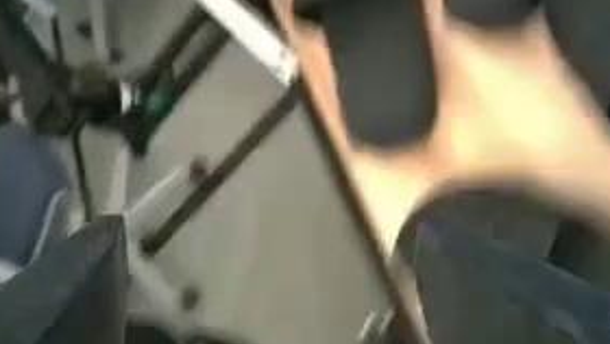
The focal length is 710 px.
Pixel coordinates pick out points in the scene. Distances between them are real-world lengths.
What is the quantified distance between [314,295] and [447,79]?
119.2cm

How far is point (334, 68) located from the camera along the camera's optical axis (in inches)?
24.27

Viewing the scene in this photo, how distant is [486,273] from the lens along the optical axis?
0.292 feet

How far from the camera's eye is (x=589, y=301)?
0.268 feet

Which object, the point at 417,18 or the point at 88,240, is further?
the point at 417,18

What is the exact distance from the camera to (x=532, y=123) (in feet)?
1.64

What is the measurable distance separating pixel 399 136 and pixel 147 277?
1.68 meters

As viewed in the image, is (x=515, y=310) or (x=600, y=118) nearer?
(x=515, y=310)

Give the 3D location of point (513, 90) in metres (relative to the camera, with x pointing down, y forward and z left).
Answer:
(-0.058, 0.516, -0.144)

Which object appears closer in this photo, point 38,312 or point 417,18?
point 38,312

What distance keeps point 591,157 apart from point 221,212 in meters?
1.59

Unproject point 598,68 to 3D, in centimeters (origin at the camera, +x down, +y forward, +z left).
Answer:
(-6.3, 44.6, -17.4)

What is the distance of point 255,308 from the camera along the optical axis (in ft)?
6.01

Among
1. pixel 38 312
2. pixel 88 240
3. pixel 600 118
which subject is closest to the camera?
pixel 38 312

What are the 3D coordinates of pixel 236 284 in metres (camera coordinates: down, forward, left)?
(0.294, 1.899, 0.188)

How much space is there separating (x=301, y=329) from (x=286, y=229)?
0.815 feet

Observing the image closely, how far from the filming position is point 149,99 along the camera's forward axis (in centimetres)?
88.2

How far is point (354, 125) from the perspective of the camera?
592mm

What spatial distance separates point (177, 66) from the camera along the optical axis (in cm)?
85.2

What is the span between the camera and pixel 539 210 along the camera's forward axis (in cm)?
44.4

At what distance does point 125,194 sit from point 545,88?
6.380ft

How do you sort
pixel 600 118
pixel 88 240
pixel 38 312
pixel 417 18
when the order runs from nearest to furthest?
pixel 38 312 < pixel 88 240 < pixel 600 118 < pixel 417 18

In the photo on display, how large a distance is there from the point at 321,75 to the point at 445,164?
0.529 feet
